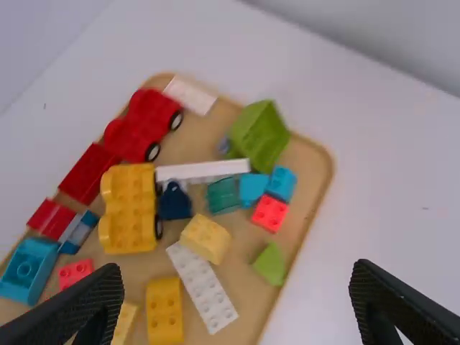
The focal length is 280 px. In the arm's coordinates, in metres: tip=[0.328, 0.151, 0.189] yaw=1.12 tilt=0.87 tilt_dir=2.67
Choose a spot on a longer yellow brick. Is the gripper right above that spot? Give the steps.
Longer yellow brick: at (166, 312)
Going straight down, the gripper lands at: (230, 292)
Gap right in the image ≈ -0.063 m
Gap up in the image ≈ -0.019 m
Image right, in the arm's axes = (cos(yaw), sin(yaw)) = (cos(1.12), sin(1.12)) = (0.436, 0.900)
Image up, in the arm's axes = (-sin(yaw), cos(yaw)) = (-0.900, 0.436)
Move = gap right × image right + gap up × image up = -0.063 × (0.436, 0.900) + (-0.019) × (-0.900, 0.436) = (-0.010, -0.065) m
Target = tip + move = (0.328, 0.151) + (-0.010, -0.065) = (0.318, 0.086) m
Distance to move = √((-0.010)² + (-0.065)²) = 0.066 m
Lined up (within 0.02 m)? 0.066 ≥ 0.02, so no
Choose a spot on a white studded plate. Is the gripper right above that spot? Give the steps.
White studded plate: at (202, 287)
Going straight down, the gripper lands at: (230, 292)
Gap right in the image ≈ -0.029 m
Gap up in the image ≈ 0.004 m
Image right, in the arm's axes = (cos(yaw), sin(yaw)) = (cos(1.12), sin(1.12)) = (0.436, 0.900)
Image up, in the arm's axes = (-sin(yaw), cos(yaw)) = (-0.900, 0.436)
Move = gap right × image right + gap up × image up = -0.029 × (0.436, 0.900) + 0.004 × (-0.900, 0.436) = (-0.016, -0.024) m
Target = tip + move = (0.328, 0.151) + (-0.016, -0.024) = (0.312, 0.127) m
Distance to move = √((-0.016)² + (-0.024)²) = 0.029 m
Lined up (within 0.02 m)? 0.029 ≥ 0.02, so no
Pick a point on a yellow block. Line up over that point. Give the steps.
Yellow block: at (205, 239)
Going straight down, the gripper lands at: (230, 292)
Gap right in the image ≈ -0.026 m
Gap up in the image ≈ 0.049 m
Image right, in the arm's axes = (cos(yaw), sin(yaw)) = (cos(1.12), sin(1.12)) = (0.436, 0.900)
Image up, in the arm's axes = (-sin(yaw), cos(yaw)) = (-0.900, 0.436)
Move = gap right × image right + gap up × image up = -0.026 × (0.436, 0.900) + 0.049 × (-0.900, 0.436) = (-0.055, -0.002) m
Target = tip + move = (0.328, 0.151) + (-0.055, -0.002) = (0.273, 0.149) m
Distance to move = √((-0.055)² + (-0.002)²) = 0.055 m
Lined up already (within 0.02 m)? 0.055 ≥ 0.02, so no
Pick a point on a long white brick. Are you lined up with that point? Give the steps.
Long white brick: at (202, 170)
Going straight down, the gripper lands at: (230, 292)
Gap right in the image ≈ -0.031 m
Gap up in the image ≈ 0.119 m
Image right, in the arm's axes = (cos(yaw), sin(yaw)) = (cos(1.12), sin(1.12)) = (0.436, 0.900)
Image up, in the arm's axes = (-sin(yaw), cos(yaw)) = (-0.900, 0.436)
Move = gap right × image right + gap up × image up = -0.031 × (0.436, 0.900) + 0.119 × (-0.900, 0.436) = (-0.121, 0.024) m
Target = tip + move = (0.328, 0.151) + (-0.121, 0.024) = (0.207, 0.175) m
Distance to move = √((-0.121)² + 0.024²) = 0.123 m
Lined up (within 0.02 m)? 0.123 ≥ 0.02, so no
